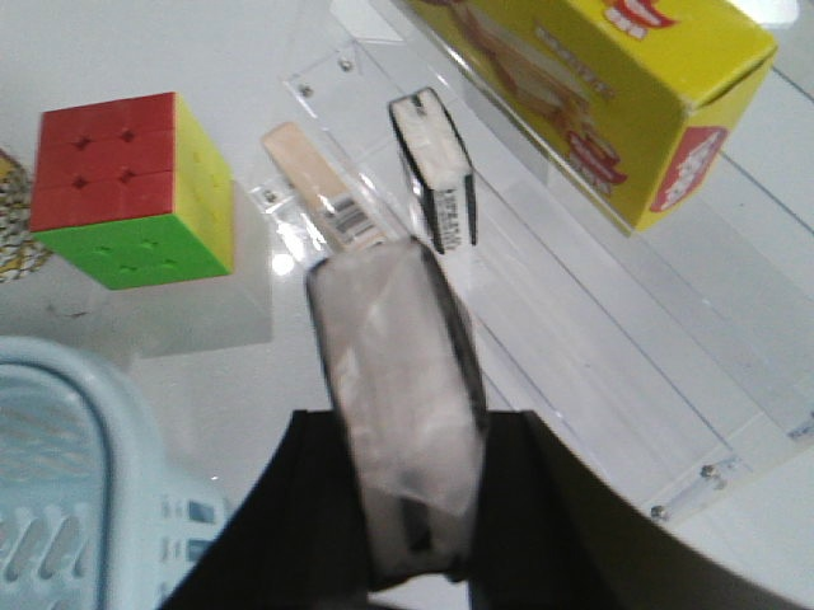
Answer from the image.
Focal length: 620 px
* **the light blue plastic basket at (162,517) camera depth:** 8.7 inches
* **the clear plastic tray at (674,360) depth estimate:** 15.6 inches
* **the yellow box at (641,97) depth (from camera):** 8.0 inches
